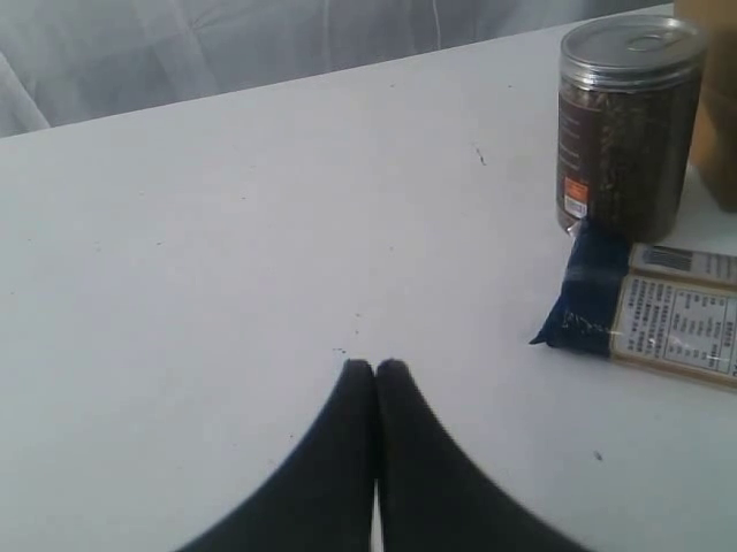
distant one of the surface at [177, 343], the surface at [620, 491] - the surface at [177, 343]
the surface at [544, 20] depth (from camera) - 70.1 centimetres
point-to-point distance the surface at [620, 491]–the surface at [570, 464] - 2.1 centimetres
